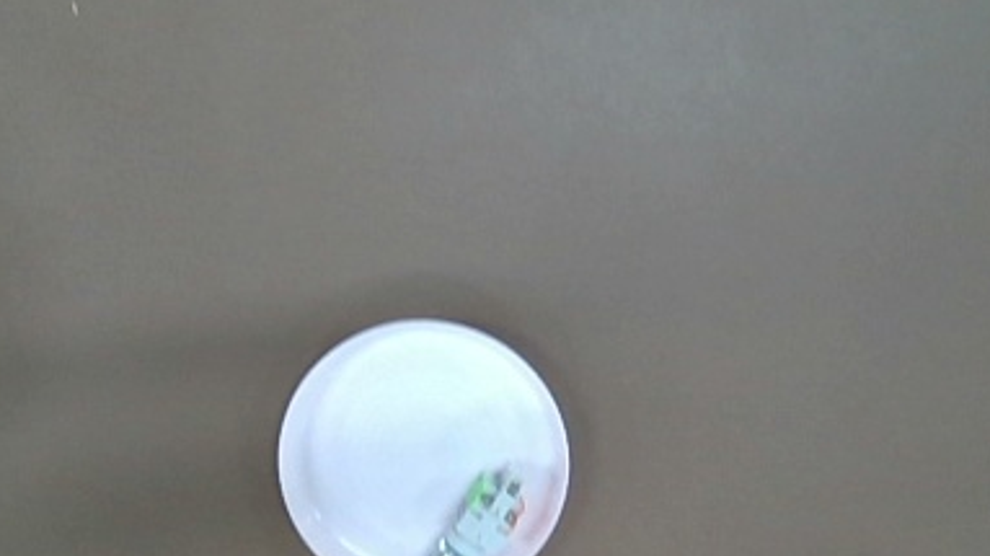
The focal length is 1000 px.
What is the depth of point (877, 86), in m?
0.608
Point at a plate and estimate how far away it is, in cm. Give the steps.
Pixel: (420, 407)
Endpoints: (280, 462), (567, 462)
Size in pixels = 567 - 280 = 287 px
True size ≈ 18.3 cm
Distance from the camera = focal length × true size / size in pixels = 1000 × 18.3 / 287 = 63.8 cm
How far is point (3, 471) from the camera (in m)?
0.666
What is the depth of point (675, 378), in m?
0.640
